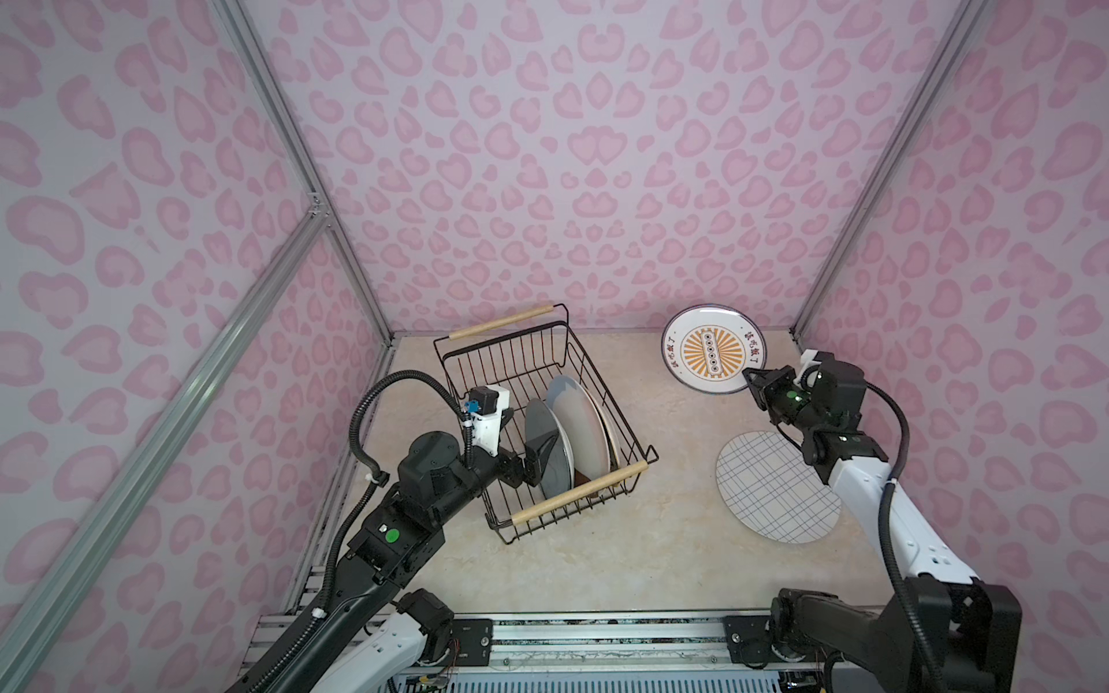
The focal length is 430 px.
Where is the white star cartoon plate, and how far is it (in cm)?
(612, 449), 78.4 cm
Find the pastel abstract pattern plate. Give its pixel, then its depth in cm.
(582, 417), 81.4 cm
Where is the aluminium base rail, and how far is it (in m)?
(632, 642), 0.756 m
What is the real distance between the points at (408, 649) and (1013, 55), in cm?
125.3
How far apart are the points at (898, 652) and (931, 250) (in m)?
0.742
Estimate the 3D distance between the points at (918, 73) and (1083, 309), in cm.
50.0
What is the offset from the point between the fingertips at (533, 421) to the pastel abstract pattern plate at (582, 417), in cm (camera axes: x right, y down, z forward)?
8.0, 0.9, 13.4
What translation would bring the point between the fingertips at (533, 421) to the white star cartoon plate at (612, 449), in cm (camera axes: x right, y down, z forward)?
13.4, 6.4, 10.5
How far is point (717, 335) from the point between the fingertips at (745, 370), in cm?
9.0
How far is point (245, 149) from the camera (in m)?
0.743
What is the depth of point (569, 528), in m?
0.877
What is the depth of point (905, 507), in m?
0.494
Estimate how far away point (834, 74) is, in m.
0.789
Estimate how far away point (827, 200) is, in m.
0.969
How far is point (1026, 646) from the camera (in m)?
0.658
